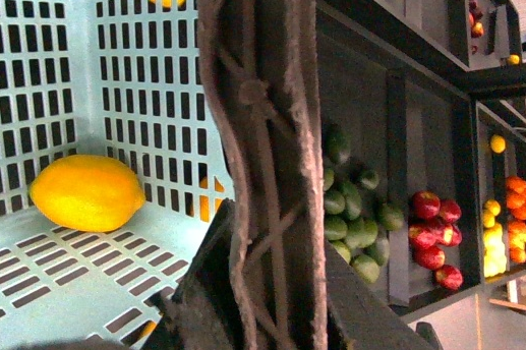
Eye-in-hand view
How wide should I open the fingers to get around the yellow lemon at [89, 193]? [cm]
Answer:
Best guess: 5.9 cm.
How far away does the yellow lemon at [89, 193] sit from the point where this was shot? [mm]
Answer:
310 mm.
